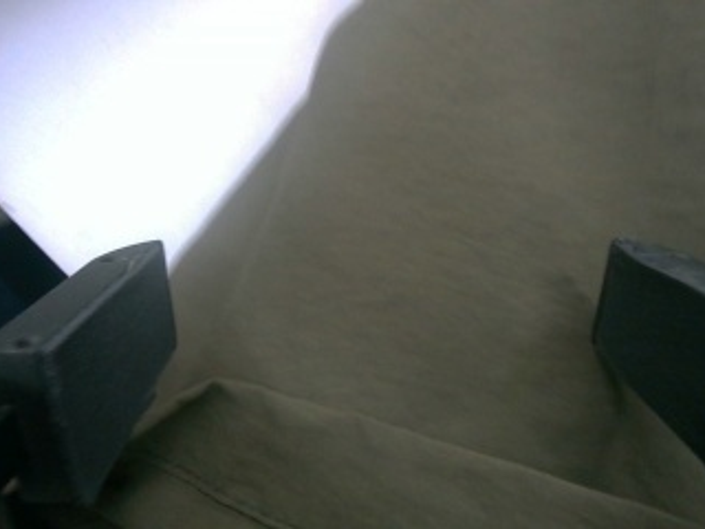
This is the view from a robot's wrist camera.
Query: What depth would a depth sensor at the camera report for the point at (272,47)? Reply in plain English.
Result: The point at (272,47) appears at a camera distance of 0.186 m.
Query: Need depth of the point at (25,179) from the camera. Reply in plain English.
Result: The point at (25,179) lies at roughly 0.168 m from the camera.
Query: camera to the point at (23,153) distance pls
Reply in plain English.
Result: The range from the camera to the point at (23,153) is 0.173 m.
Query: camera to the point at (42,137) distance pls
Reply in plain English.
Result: Relative to the camera, the point at (42,137) sits at a depth of 0.176 m.
